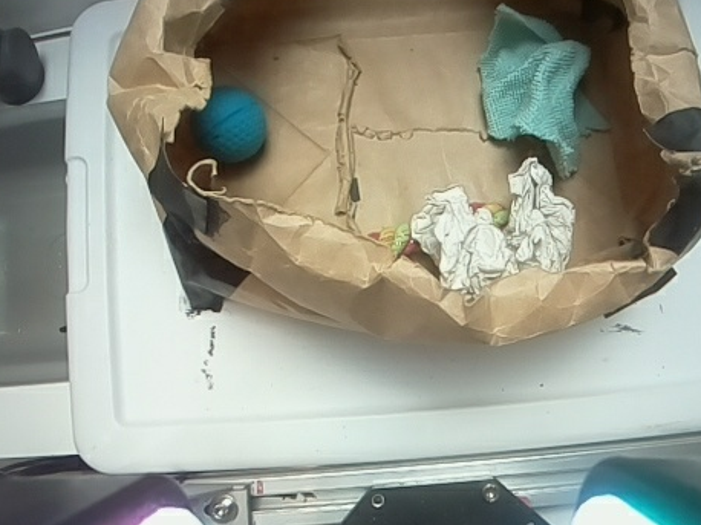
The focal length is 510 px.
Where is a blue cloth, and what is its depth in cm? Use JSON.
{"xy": [534, 81], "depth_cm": 27.2}
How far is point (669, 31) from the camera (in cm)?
19.4
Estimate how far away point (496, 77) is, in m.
0.289
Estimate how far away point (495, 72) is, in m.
0.290
